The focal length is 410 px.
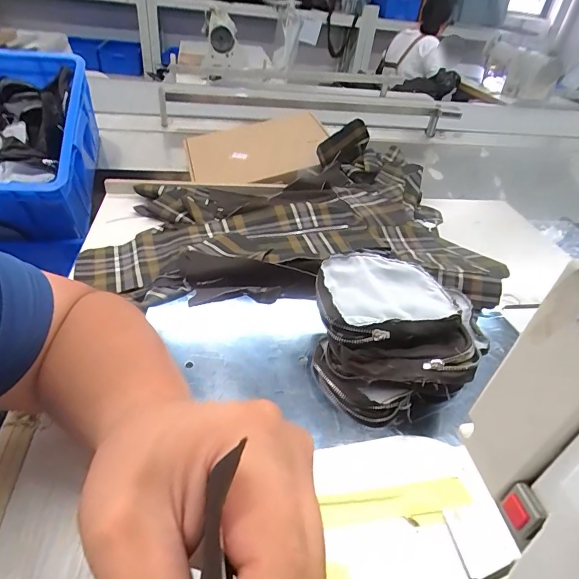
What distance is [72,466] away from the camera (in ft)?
1.184

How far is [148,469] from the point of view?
0.465ft

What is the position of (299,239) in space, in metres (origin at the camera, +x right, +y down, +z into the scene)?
(0.014, -0.077, 0.620)

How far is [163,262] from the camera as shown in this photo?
568mm

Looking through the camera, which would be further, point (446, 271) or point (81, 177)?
point (81, 177)

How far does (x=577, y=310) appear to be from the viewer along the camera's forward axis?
0.159m

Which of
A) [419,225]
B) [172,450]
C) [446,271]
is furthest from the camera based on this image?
[419,225]

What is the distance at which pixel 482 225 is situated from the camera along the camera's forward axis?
82.4 centimetres

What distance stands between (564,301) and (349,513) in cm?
24.0

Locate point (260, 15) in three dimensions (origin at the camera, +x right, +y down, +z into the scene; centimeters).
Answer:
(-16.1, -151.9, 226.1)

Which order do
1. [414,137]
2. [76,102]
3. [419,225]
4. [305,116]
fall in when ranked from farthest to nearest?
[414,137]
[305,116]
[76,102]
[419,225]

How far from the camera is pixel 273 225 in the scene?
2.081 feet

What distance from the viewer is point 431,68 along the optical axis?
213.9 cm

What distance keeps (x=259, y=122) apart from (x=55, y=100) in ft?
1.535

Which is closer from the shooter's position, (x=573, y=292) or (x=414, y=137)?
(x=573, y=292)

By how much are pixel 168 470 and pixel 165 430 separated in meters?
0.015

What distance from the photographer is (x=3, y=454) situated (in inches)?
14.01

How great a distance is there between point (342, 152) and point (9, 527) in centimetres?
79.2

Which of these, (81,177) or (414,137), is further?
(414,137)

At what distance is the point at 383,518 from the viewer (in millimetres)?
321

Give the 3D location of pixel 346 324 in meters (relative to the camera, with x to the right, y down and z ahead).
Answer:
(0.056, 0.034, 0.398)

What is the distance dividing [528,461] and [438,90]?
2098mm

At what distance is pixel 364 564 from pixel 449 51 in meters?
2.102
